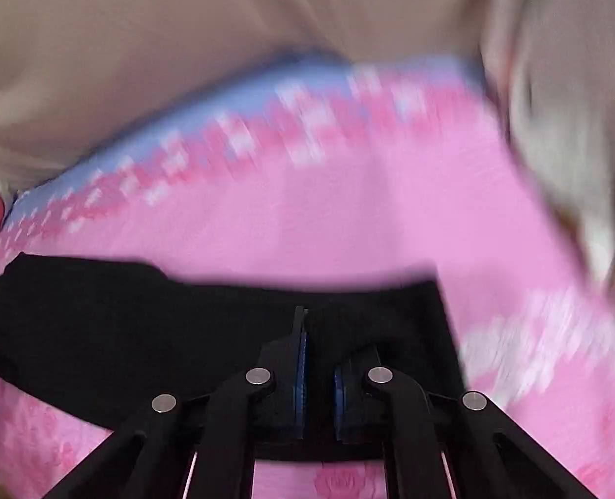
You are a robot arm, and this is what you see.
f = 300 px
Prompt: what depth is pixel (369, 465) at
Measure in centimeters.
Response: Looks like 14.1 cm.

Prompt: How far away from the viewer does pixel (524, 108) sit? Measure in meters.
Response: About 0.196 m.

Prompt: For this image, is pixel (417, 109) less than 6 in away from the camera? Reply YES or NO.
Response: NO.

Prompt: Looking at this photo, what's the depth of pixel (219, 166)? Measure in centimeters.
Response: The camera is 31.1 cm from pixel (219, 166).

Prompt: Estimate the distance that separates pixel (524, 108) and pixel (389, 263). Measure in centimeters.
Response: Around 18.9 cm, point to point.

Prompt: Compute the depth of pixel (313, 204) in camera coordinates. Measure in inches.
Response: Depth: 9.7 in.

